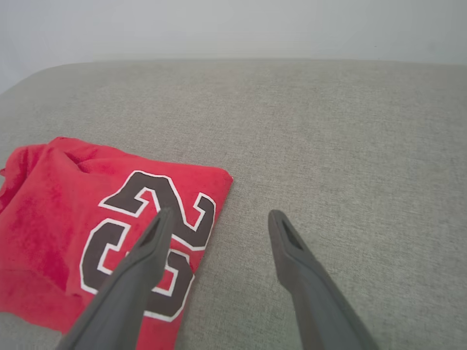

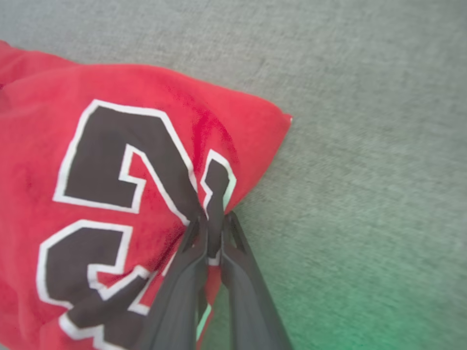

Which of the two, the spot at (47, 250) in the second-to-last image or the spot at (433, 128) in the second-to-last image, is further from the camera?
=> The spot at (433, 128) in the second-to-last image
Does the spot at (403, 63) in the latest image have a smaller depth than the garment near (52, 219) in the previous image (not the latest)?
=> Yep
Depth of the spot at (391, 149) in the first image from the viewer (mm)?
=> Roughly 215 mm
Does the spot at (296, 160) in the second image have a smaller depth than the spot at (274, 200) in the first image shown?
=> Yep
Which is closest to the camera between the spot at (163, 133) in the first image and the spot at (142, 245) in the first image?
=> The spot at (142, 245) in the first image
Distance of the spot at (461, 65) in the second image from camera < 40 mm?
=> Nope
